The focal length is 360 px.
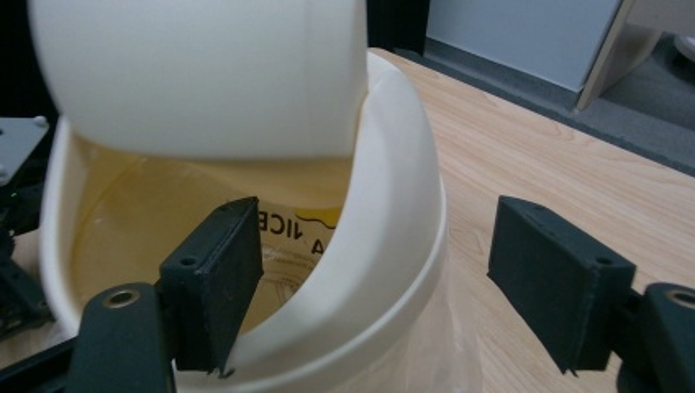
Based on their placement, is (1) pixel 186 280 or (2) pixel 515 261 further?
(2) pixel 515 261

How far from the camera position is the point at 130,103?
0.07 metres

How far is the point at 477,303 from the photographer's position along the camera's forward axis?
0.23 m

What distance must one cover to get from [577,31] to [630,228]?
124.8 cm

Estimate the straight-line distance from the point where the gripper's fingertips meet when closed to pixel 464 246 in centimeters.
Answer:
17.5

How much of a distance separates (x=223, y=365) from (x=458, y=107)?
0.38 meters

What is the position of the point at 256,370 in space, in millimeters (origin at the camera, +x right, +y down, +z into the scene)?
(-20, 38, 77)

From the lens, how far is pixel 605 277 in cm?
6.5

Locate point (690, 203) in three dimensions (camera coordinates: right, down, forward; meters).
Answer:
(0.268, 0.006, 0.276)

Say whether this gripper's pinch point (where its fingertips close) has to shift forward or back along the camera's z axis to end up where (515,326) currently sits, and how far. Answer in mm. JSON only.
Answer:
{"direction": "forward", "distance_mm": 109}

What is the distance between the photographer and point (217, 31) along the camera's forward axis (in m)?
0.07

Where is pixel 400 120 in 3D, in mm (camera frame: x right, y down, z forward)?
(14, -19, 90)

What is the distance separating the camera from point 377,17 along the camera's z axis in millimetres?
1393

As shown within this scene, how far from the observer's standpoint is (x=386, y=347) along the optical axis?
0.10 metres

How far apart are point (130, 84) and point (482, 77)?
1689mm

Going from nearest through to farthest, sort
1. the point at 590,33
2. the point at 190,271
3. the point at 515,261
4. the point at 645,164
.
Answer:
the point at 190,271 < the point at 515,261 < the point at 645,164 < the point at 590,33

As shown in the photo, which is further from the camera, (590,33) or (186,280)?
(590,33)

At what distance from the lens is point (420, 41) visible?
1451mm

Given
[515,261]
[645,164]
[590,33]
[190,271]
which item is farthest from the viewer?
[590,33]

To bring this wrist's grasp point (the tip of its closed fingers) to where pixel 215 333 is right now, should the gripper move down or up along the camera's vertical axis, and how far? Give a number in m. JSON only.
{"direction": "down", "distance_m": 0.019}

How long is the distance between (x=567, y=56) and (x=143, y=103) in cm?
153.6

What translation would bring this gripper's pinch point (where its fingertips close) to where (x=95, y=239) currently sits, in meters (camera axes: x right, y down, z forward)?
(-0.097, 0.009, 0.012)

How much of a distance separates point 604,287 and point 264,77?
2.96 inches

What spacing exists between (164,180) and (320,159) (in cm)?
10.6

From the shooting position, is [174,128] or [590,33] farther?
[590,33]

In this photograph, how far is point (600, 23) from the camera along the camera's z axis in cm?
114.5

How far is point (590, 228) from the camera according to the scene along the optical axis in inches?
10.54
